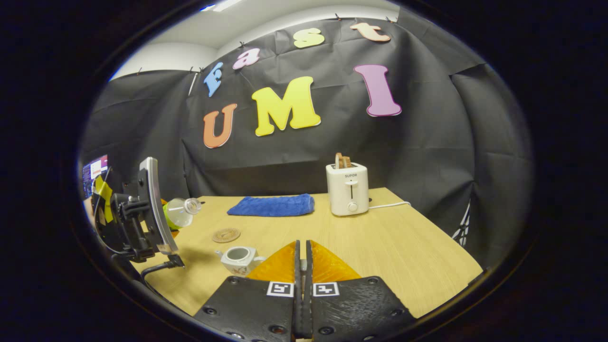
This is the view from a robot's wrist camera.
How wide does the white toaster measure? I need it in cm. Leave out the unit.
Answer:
12.7
